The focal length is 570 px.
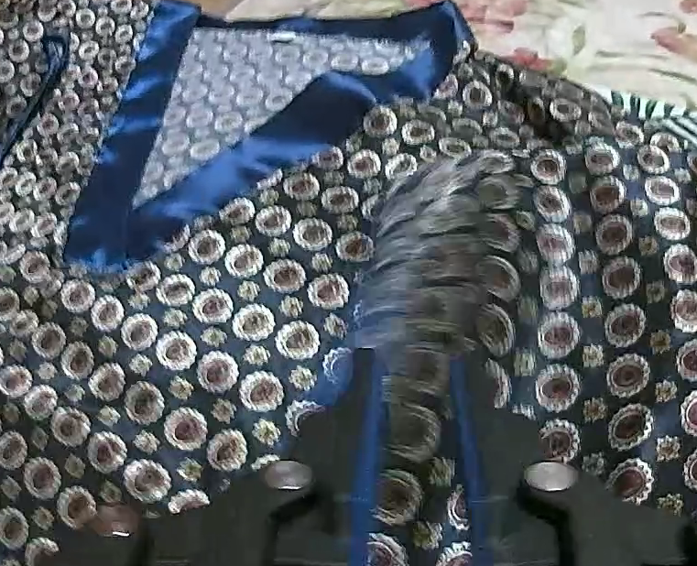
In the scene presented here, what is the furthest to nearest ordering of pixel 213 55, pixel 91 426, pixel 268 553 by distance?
pixel 213 55 → pixel 91 426 → pixel 268 553

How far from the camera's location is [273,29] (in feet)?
1.312

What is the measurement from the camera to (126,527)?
72 mm

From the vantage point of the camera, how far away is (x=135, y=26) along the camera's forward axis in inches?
15.92

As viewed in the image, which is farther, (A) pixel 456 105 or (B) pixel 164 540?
(A) pixel 456 105

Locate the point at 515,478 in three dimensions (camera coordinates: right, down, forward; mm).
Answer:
(25, 30, 81)

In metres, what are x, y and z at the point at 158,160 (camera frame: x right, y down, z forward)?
(-0.113, -0.069, 0.317)

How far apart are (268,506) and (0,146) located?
36.5cm

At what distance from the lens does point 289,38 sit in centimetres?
38.4

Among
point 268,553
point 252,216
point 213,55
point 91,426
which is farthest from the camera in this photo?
point 213,55

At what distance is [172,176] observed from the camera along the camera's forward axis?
0.305 meters

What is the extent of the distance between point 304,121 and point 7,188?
0.199 m

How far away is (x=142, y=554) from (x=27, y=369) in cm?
20.2

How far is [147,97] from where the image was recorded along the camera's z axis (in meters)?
0.363

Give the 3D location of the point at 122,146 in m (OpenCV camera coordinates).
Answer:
(-0.144, -0.082, 0.331)

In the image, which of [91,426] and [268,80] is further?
[268,80]

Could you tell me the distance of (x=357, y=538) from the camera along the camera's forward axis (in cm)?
7.4

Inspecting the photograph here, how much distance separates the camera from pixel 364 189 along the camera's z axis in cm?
27.4

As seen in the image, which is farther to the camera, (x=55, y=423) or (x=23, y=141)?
(x=23, y=141)

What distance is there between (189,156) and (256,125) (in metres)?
0.043

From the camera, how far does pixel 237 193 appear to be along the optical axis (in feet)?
0.945

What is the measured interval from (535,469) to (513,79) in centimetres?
27.1
